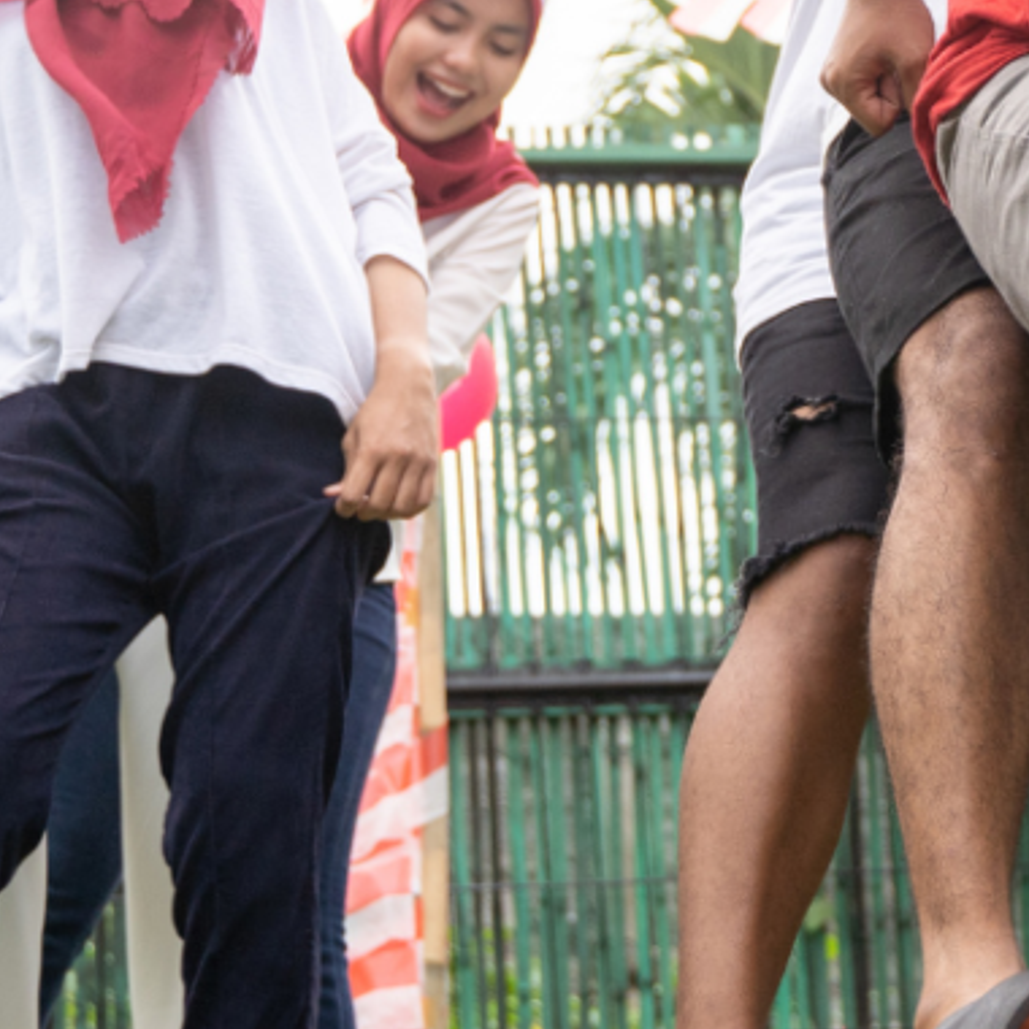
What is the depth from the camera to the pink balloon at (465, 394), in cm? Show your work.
Edge pixels: (479, 337), (447, 452)
True span across the view ≈ 20.9 cm
Apparent span = sqrt((479 - 447)^2 + (452 - 337)^2) = 119 px
Focal length ≈ 2580 px
Distance from the camera = focal length * true span / apparent span = 2580 * 20.9 / 119 = 453.1 cm
